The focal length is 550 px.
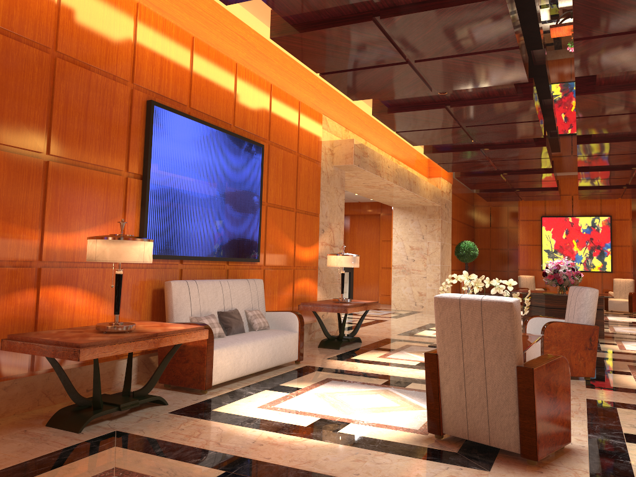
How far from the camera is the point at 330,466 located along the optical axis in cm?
309

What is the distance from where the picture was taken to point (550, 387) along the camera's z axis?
3294 millimetres

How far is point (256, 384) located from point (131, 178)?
7.20ft

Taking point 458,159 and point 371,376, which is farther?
point 458,159

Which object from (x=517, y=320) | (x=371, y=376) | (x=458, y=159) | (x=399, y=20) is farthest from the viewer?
(x=458, y=159)

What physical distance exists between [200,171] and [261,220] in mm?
1391

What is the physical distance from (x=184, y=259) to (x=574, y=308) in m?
4.24

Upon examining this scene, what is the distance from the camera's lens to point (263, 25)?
7.05 m

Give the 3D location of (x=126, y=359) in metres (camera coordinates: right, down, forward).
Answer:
(-1.69, 1.27, 4.86)

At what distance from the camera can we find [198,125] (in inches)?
223

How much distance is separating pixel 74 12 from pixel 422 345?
20.1 ft

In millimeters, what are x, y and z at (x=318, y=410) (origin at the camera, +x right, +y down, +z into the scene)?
(2, 1500, 4247)

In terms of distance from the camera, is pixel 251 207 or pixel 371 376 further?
pixel 251 207

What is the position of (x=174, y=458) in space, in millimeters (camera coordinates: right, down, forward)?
(-818, 1380, 3143)

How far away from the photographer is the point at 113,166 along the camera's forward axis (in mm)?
4697

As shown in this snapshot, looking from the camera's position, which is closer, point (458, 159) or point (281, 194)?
point (281, 194)

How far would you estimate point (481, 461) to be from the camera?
10.6 ft

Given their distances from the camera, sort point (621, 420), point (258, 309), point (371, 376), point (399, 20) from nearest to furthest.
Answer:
point (621, 420) < point (399, 20) < point (371, 376) < point (258, 309)

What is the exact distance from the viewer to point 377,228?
16818mm

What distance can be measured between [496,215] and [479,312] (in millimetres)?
17959

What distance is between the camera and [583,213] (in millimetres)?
17155

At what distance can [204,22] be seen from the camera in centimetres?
590

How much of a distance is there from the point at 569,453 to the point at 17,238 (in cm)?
394
